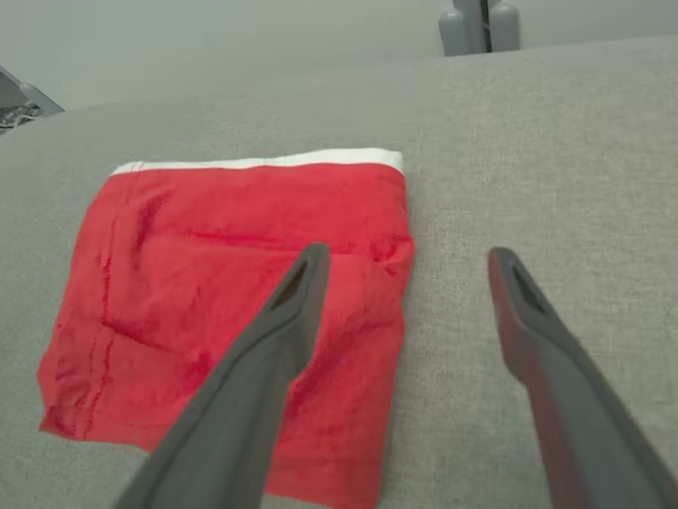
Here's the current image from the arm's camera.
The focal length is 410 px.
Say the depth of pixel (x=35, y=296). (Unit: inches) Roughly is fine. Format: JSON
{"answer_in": 13}
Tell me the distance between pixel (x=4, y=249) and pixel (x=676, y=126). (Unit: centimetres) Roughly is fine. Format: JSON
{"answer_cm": 52}
